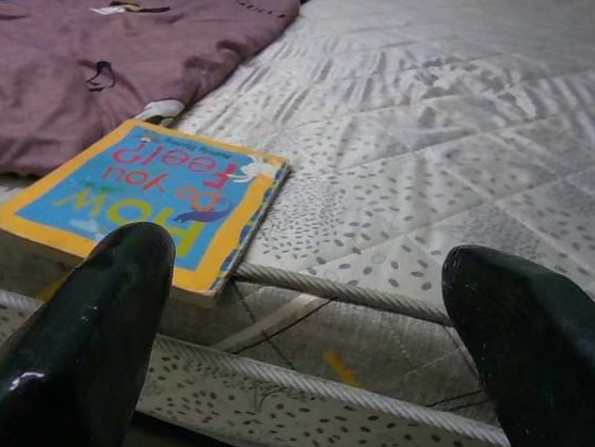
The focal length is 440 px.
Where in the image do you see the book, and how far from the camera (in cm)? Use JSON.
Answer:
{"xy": [151, 196], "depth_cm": 32.7}

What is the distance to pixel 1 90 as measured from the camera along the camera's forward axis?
355 mm

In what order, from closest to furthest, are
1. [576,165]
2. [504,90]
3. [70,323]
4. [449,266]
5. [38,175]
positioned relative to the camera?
1. [70,323]
2. [449,266]
3. [38,175]
4. [576,165]
5. [504,90]

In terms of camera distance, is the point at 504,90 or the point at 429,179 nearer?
the point at 429,179

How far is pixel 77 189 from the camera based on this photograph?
31.9 centimetres

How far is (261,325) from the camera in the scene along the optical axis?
0.29m

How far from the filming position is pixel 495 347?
79 mm

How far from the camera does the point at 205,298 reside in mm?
259

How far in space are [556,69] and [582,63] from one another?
80 millimetres

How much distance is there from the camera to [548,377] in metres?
0.07

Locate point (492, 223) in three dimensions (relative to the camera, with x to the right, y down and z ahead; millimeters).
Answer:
(157, 0, 355)

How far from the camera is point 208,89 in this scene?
0.52 m

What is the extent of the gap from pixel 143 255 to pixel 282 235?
0.24 metres

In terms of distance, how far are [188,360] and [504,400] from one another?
26.7cm

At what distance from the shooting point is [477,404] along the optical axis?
272 mm

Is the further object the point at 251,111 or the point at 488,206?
the point at 251,111

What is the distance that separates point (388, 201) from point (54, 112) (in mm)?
297

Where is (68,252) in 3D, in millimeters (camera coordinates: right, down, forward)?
(-145, 18, 268)
